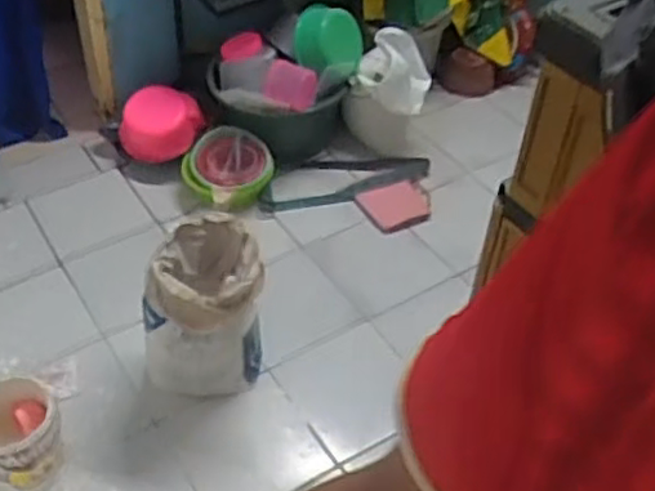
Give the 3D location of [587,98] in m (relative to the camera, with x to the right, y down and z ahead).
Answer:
(0.264, -0.151, 0.860)

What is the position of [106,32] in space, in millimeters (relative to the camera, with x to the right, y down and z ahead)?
(-633, -610, 2260)

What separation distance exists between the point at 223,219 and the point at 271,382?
0.45 metres

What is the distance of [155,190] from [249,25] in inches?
21.88

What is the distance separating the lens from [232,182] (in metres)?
2.35

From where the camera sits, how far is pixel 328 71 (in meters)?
2.38

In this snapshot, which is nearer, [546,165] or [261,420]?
[546,165]

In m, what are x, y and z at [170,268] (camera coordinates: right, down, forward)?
(-0.324, 0.048, 1.659)

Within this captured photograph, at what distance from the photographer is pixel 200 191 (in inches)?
91.50

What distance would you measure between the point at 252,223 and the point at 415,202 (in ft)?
2.07

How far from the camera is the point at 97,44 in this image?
2298mm

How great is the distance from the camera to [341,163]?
2.49 meters

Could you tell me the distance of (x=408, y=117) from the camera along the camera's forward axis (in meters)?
2.51

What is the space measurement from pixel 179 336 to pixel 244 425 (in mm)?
320

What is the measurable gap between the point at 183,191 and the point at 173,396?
736 millimetres

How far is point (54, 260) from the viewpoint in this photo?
210.7cm

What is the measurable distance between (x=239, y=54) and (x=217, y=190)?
16.02 inches

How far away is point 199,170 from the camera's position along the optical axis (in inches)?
89.10

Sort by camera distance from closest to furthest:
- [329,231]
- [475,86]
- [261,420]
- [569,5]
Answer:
[569,5], [261,420], [329,231], [475,86]

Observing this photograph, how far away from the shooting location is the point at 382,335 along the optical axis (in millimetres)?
2122

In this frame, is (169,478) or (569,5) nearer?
(569,5)

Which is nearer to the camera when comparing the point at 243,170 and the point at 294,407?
the point at 294,407

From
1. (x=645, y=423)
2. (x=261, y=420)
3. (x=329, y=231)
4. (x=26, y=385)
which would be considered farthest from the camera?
(x=329, y=231)
